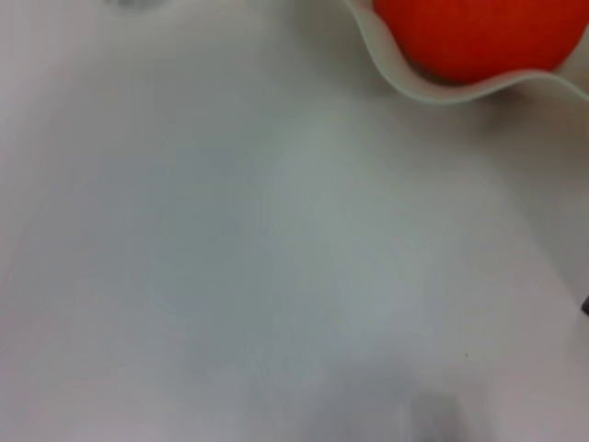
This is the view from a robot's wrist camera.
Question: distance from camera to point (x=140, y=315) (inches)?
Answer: It's roughly 8.3 in from the lens.

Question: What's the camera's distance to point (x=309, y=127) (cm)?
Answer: 23.7 cm.

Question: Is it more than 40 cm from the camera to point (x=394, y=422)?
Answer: no

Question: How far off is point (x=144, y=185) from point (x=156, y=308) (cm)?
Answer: Somewhere around 5.2 cm.

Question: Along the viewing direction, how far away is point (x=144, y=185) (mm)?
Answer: The camera is 230 mm from point (x=144, y=185).

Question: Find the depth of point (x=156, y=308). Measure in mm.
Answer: Around 212 mm.

